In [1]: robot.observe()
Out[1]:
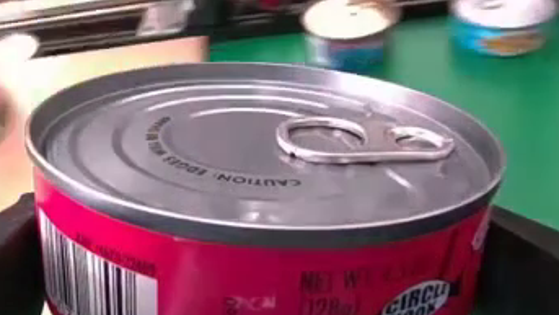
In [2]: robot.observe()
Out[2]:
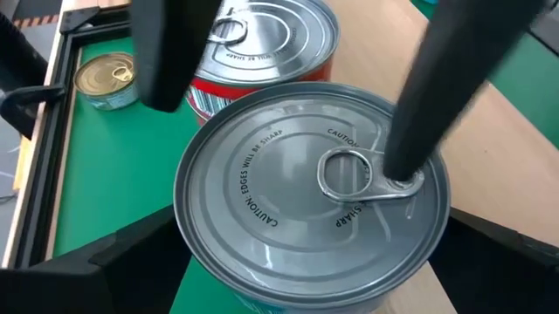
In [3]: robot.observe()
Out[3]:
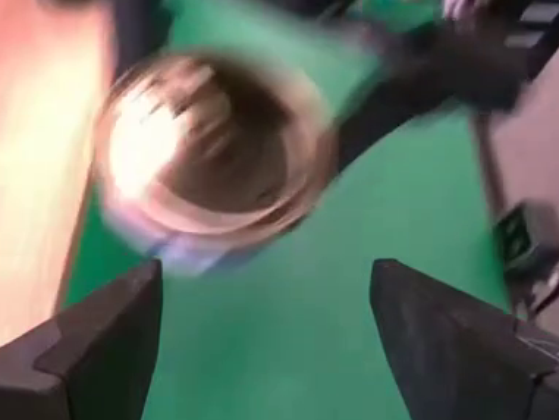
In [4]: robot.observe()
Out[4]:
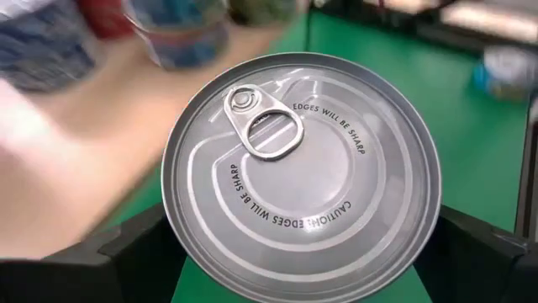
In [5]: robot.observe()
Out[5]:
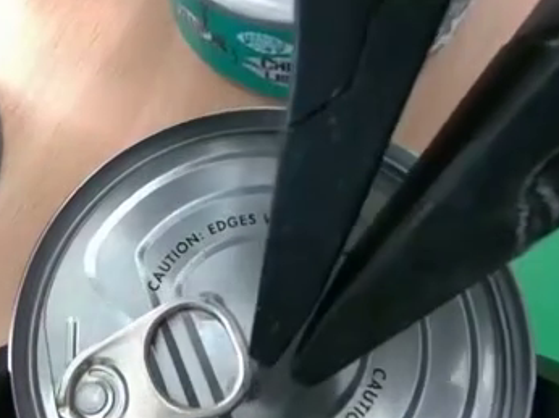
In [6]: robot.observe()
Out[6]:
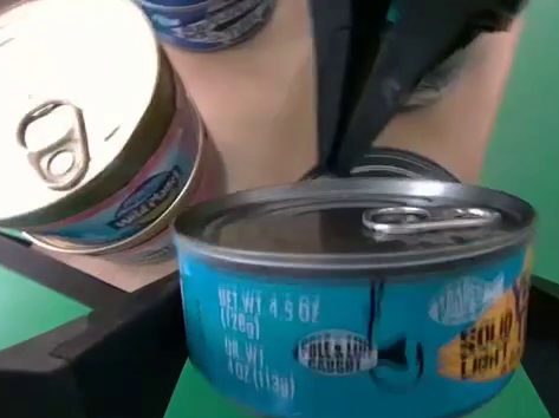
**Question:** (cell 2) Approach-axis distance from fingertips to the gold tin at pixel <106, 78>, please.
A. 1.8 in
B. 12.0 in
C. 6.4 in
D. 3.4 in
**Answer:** B.

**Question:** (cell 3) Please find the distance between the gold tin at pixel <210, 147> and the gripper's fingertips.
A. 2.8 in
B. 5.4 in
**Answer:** A.

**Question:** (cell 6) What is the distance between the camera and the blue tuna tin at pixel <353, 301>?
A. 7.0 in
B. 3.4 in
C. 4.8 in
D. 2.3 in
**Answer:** D.

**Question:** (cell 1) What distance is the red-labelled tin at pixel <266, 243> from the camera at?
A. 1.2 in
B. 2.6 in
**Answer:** B.

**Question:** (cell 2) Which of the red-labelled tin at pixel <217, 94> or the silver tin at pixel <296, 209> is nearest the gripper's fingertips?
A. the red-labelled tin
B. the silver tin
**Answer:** B.

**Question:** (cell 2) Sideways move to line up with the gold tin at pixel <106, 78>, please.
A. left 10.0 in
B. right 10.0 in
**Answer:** A.

